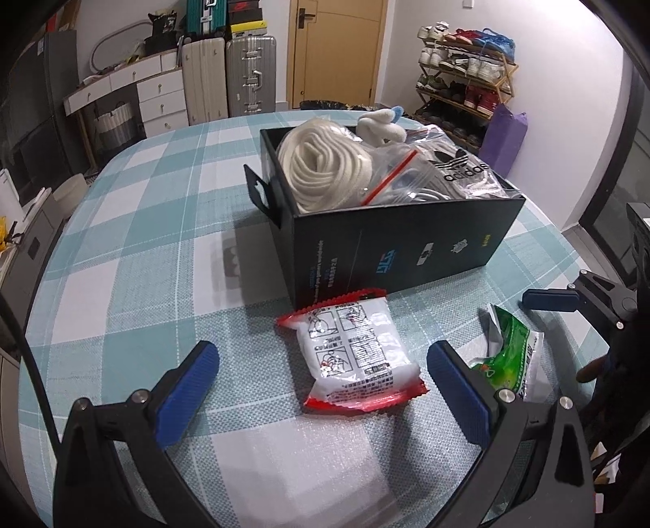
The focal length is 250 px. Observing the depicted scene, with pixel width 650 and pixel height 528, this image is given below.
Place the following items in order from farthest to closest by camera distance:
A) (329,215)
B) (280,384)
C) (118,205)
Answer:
(118,205) > (280,384) > (329,215)

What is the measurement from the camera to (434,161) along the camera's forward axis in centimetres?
16.7

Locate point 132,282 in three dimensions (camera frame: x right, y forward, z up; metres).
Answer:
(-0.148, 0.151, -0.009)

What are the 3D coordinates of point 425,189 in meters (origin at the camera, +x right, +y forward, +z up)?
(0.062, 0.137, 0.049)

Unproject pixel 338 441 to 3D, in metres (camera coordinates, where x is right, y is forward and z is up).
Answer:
(0.007, 0.103, -0.085)

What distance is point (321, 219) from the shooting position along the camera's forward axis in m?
0.10

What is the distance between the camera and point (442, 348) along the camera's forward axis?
9.9 cm

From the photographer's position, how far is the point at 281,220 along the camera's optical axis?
125 mm

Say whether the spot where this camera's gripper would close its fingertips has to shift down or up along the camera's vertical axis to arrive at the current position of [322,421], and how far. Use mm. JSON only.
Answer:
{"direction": "down", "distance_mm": 41}

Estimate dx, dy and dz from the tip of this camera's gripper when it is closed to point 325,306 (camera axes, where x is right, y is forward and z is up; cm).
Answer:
(0.1, 0.6, 1.5)

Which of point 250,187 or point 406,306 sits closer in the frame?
point 250,187

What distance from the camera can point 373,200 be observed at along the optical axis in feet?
0.37

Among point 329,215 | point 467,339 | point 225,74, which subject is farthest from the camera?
point 225,74

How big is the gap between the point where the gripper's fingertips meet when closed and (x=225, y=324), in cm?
6.0

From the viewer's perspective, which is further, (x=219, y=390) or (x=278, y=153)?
(x=278, y=153)

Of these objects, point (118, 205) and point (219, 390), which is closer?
point (219, 390)

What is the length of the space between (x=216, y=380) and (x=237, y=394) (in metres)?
0.01

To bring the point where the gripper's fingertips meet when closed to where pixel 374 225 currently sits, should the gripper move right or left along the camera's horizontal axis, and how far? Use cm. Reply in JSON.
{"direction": "right", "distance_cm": 2.3}

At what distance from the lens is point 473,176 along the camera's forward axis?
148mm

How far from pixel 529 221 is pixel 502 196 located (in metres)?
0.21

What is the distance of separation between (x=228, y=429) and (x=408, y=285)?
0.471 ft

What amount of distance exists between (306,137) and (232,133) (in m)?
0.30

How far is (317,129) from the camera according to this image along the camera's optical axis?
0.14 metres

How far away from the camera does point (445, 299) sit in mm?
166

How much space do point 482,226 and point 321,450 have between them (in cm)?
16.6

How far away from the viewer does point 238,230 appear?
196 millimetres

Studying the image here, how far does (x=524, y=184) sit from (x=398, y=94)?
150.0cm
